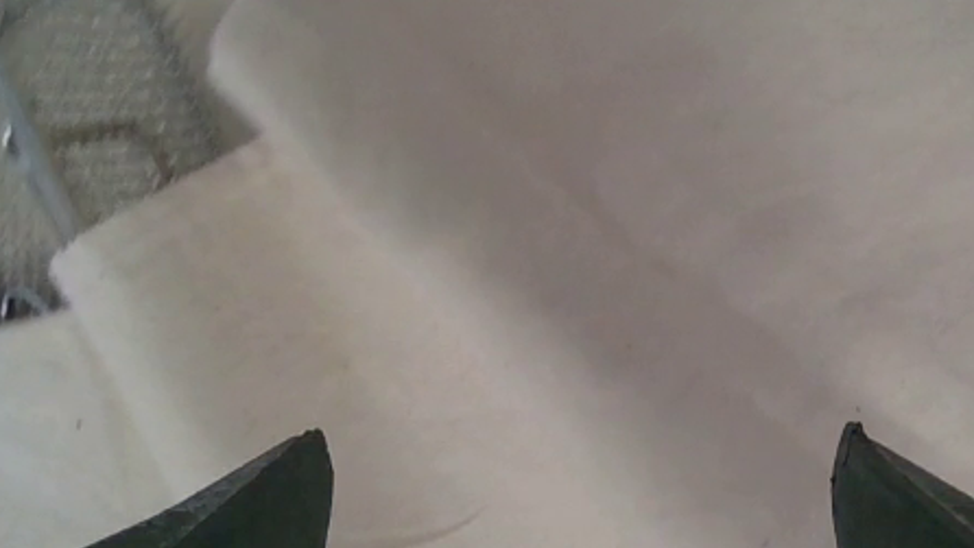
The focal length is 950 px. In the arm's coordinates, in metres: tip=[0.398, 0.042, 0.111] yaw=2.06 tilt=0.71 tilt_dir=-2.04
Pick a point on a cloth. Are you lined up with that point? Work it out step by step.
Cloth: pixel (964, 138)
Where the gripper would land if lowered straight down: (754, 305)
Gap right in the picture ≈ 0.044 m
Gap up in the picture ≈ 0.042 m
Picture right, in the arm's axes = (cos(yaw), sin(yaw)) = (cos(2.06), sin(2.06)) = (-0.470, 0.883)
Picture up, in the arm's axes = (-sin(yaw), cos(yaw)) = (-0.883, -0.470)
Move = gap right × picture right + gap up × picture up = 0.044 × (-0.470, 0.883) + 0.042 × (-0.883, -0.470) = (-0.058, 0.019) m
Target = tip + move = (0.398, 0.042) + (-0.058, 0.019) = (0.340, 0.061) m
Length of the move = √((-0.058)² + 0.019²) = 0.061 m
Lined up (within 0.02 m)? 0.061 ≥ 0.02, so no
